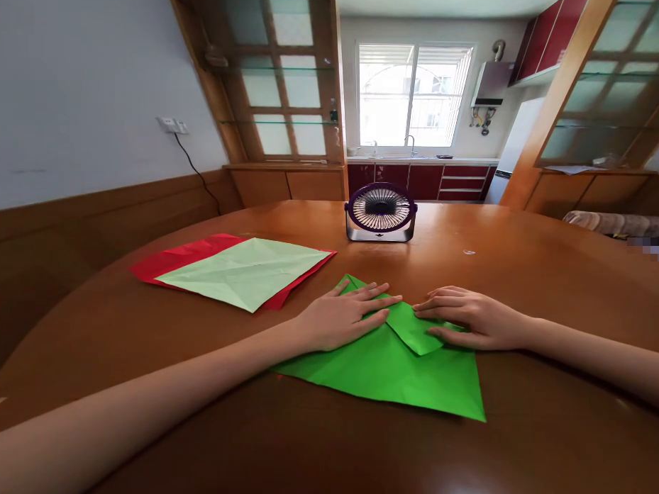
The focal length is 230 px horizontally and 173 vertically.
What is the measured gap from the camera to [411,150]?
9.829ft

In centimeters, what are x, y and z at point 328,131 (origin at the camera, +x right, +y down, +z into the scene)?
(1.0, -114.2, 170.3)

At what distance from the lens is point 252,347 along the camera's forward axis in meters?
0.236

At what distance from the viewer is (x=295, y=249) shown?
52.0 centimetres

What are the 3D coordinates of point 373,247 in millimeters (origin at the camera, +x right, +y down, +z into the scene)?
(105, 0, 507)

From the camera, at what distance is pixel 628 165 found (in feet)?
4.557

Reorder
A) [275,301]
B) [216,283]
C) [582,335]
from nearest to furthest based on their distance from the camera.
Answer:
[582,335] < [275,301] < [216,283]

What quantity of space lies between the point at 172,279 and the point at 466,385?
474 millimetres

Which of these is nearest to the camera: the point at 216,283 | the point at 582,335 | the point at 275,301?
the point at 582,335

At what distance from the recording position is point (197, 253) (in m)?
0.529

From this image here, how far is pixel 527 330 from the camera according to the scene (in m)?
0.210

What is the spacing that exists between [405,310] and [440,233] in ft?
1.228

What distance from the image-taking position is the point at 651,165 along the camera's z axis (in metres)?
1.269

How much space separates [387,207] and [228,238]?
0.388 meters

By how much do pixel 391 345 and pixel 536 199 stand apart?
81.77 inches

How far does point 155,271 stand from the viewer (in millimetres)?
470

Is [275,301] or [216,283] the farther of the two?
[216,283]

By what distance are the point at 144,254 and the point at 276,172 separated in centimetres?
145.0

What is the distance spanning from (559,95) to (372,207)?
6.423ft

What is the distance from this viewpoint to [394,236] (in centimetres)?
54.5

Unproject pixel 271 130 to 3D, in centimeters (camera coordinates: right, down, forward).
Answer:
(-45.7, -130.3, 202.7)
